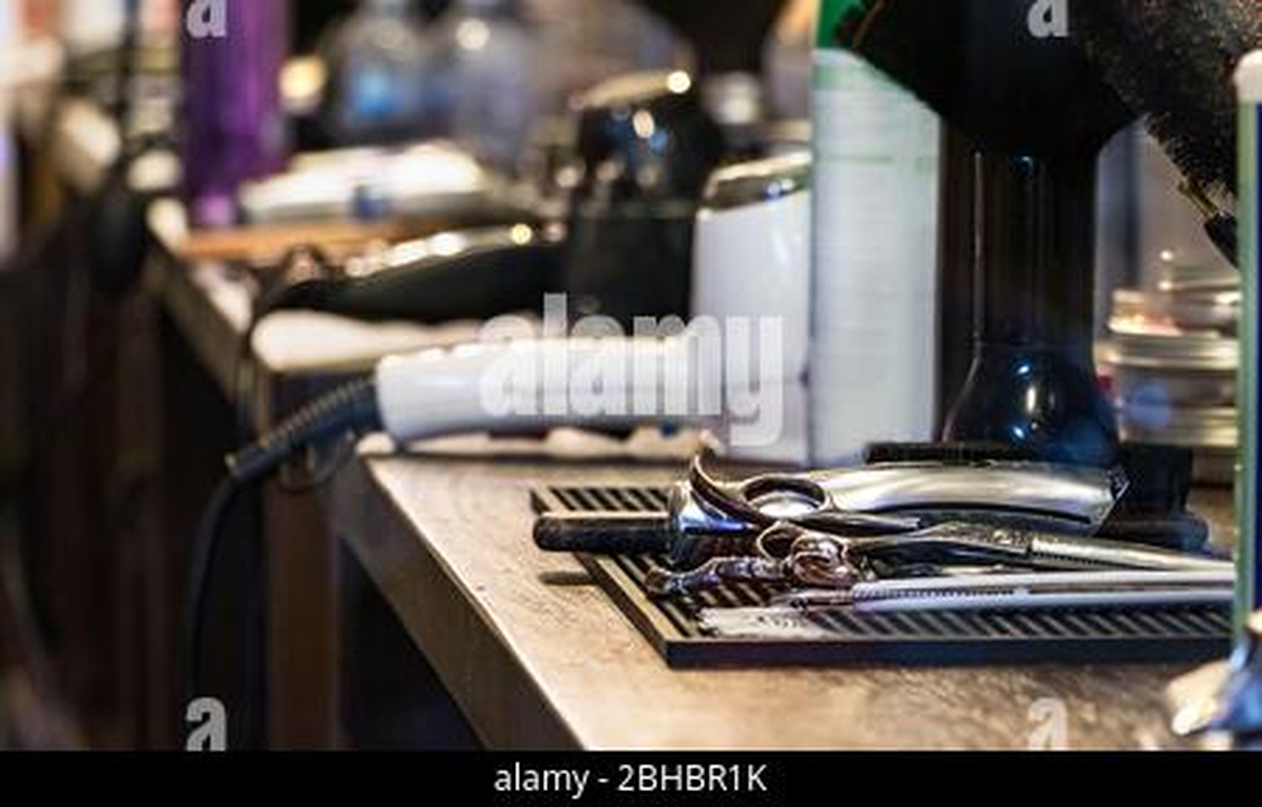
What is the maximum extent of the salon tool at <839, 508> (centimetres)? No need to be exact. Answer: 20 cm.
